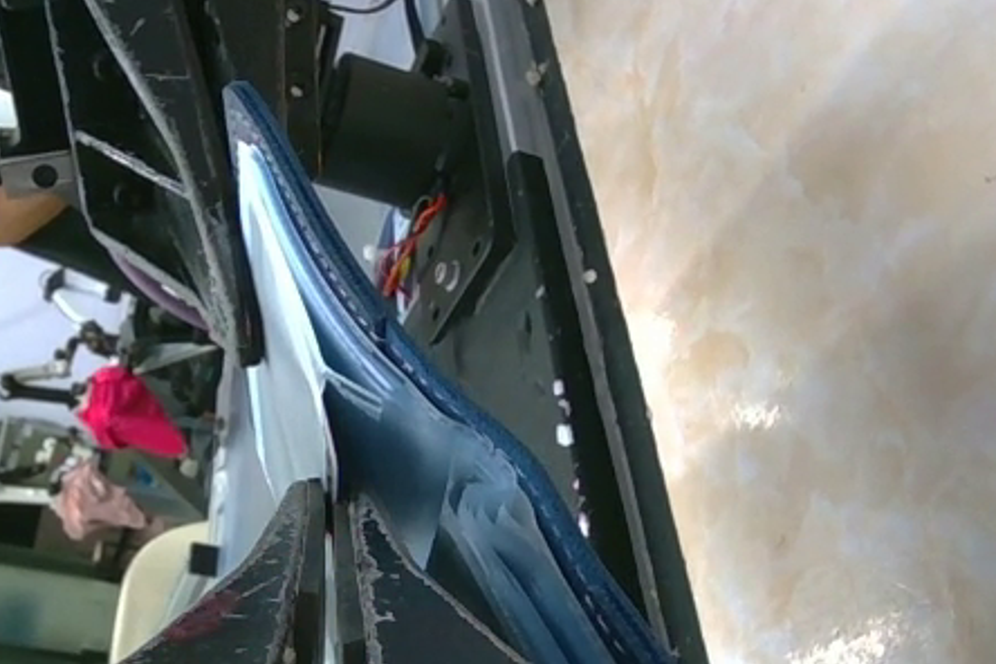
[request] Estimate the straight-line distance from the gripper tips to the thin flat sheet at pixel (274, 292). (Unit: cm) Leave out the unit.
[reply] 3.3
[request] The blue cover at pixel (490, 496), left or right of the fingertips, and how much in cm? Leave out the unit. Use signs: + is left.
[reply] -2.0
